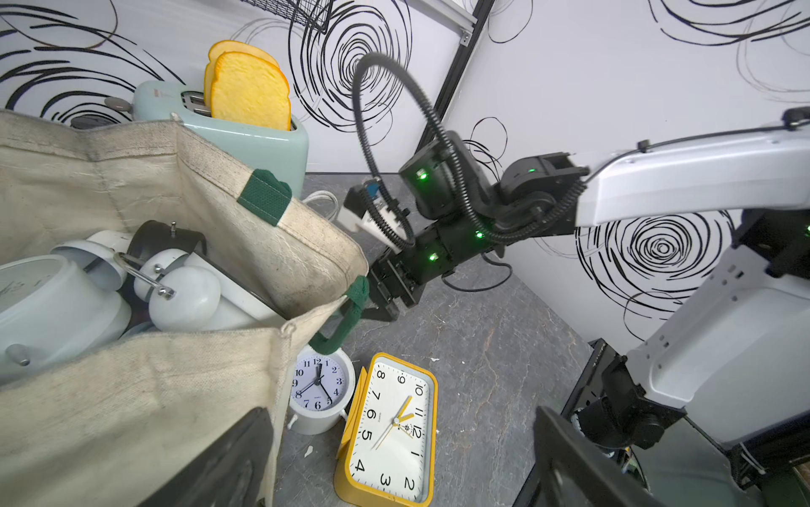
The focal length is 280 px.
**Question:** Which is safer from a crop that removes the bottom part of the photo, the alarm clock at (322, 391) or the toaster at (274, 150)?
[A] the toaster
[B] the alarm clock
**Answer:** A

**Question:** Would cropping away the left half of the photo leave the toaster at (274, 150) in it?
[A] yes
[B] no
**Answer:** B

